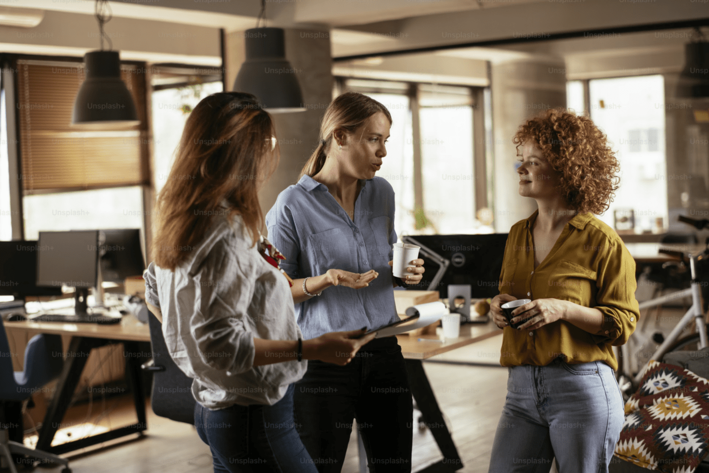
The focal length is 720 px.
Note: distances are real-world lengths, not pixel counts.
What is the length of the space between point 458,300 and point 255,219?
2273mm

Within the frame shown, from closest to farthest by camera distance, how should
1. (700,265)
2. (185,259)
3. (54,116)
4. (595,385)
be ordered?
(185,259)
(595,385)
(700,265)
(54,116)

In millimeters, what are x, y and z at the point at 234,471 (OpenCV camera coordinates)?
(-264, 518, 1578)

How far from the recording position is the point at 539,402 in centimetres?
182

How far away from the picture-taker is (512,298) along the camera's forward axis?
1.86m

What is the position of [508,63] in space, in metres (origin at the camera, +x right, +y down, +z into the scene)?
(1.29, -1.46, 6.02)

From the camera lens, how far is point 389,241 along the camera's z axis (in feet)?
7.57

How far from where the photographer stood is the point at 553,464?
3.46m

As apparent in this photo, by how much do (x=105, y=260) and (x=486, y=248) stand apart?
2.69 metres

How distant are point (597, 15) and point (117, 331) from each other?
13.6ft

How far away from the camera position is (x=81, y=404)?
537 centimetres

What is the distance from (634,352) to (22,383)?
13.2 feet

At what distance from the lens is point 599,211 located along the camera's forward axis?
1.89 m

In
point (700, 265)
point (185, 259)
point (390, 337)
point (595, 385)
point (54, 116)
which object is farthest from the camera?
point (54, 116)

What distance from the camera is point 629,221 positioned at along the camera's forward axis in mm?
5469

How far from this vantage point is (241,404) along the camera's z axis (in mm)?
1535

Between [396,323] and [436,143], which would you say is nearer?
[396,323]

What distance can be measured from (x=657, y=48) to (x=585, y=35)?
0.55 metres

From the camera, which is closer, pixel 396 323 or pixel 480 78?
pixel 396 323

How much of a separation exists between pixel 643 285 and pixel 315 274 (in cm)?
398

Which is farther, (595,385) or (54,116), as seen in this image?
(54,116)

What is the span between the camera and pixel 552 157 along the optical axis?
1.83m

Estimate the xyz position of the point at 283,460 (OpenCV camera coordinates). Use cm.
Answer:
(-16, 50, 158)
